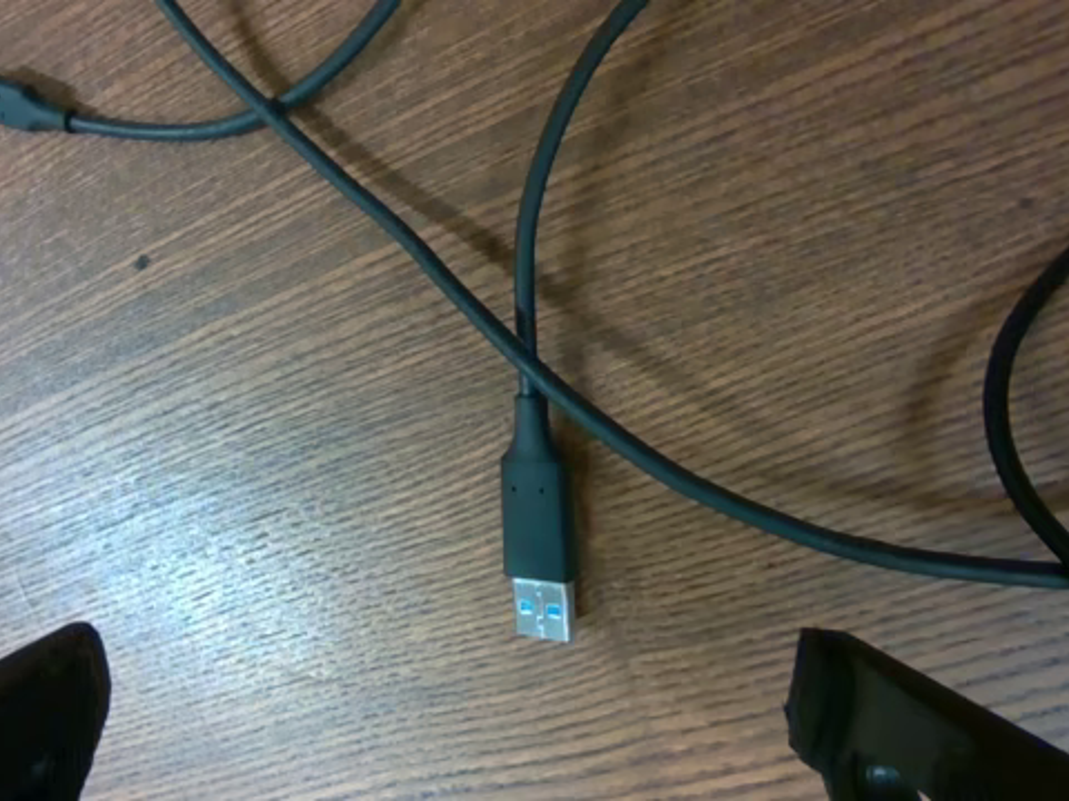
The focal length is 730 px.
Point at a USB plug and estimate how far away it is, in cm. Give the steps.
Pixel: (540, 544)
Edges: (534, 394), (542, 636)
Apparent span = √((542 − 534)² + (636 − 394)²) = 242 px
Real span ≈ 4.9 cm
Distance from the camera = focal length × real span / apparent span = 730 × 4.9 / 242 = 14.8 cm
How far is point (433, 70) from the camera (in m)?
0.163
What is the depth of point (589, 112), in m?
0.153
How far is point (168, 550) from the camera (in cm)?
17.7
